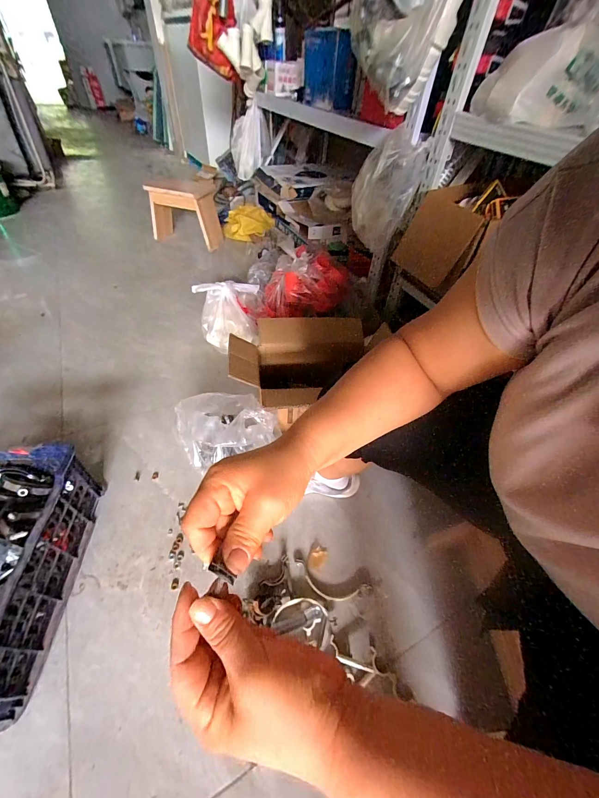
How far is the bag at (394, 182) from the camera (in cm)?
93.6
